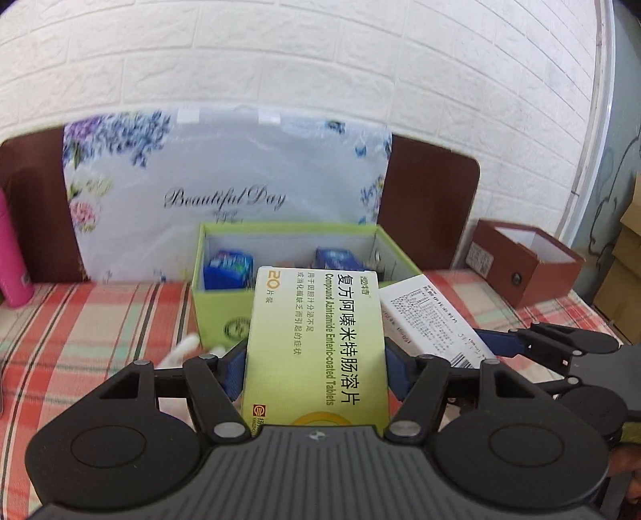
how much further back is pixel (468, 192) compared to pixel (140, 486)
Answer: 18.6 inches
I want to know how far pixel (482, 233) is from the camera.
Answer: 22.1 inches
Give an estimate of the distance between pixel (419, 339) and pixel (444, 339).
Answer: 0.9 inches
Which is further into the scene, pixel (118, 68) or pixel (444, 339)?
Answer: pixel (118, 68)
